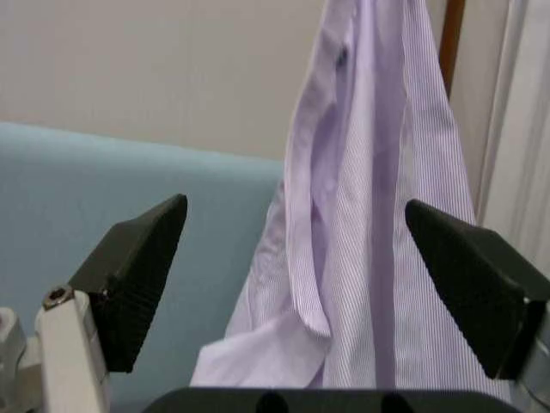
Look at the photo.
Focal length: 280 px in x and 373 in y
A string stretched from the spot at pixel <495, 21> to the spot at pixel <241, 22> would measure 87.2 centimeters.
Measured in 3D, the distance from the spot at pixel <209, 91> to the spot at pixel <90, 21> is 23.4 centimeters.
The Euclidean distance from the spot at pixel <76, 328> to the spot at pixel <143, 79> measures 58.7 centimeters.
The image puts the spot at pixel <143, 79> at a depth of 56.7 centimeters.
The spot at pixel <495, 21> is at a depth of 90.8 centimeters.
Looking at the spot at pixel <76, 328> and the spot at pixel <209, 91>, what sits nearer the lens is the spot at pixel <76, 328>.
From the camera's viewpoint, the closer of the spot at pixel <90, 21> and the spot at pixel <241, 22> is the spot at pixel <90, 21>.
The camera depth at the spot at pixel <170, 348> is 51.0 centimeters.
